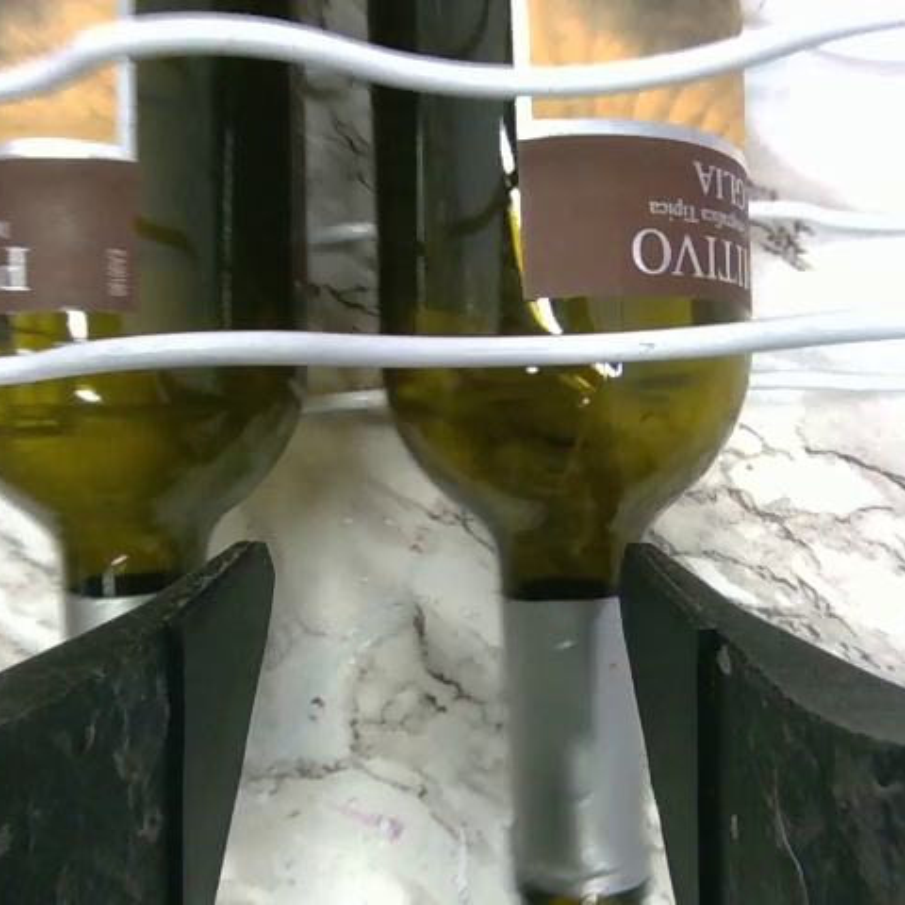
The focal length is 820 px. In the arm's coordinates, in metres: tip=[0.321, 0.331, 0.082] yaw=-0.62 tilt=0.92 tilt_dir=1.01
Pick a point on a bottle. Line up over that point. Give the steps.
Bottle: at (115, 183)
Where the gripper would land: (479, 540)
Gap right in the picture ≈ -0.054 m
Gap up in the picture ≈ 0.066 m
Picture right, in the arm's axes = (cos(yaw), sin(yaw)) = (cos(-0.62), sin(-0.62)) = (0.814, -0.581)
Picture up, in the arm's axes = (-sin(yaw), cos(yaw)) = (0.581, 0.814)
Move = gap right * picture right + gap up * picture up = -0.054 * (0.814, -0.581) + 0.066 * (0.581, 0.814) = (-0.006, 0.085) m
New position = tip + move = (0.321, 0.331) + (-0.006, 0.085) = (0.315, 0.416) m
Distance to move = sqrt((-0.006)^2 + 0.085^2) = 0.085 m
Lined up already (within 0.02 m)? 0.085 >= 0.02, so no
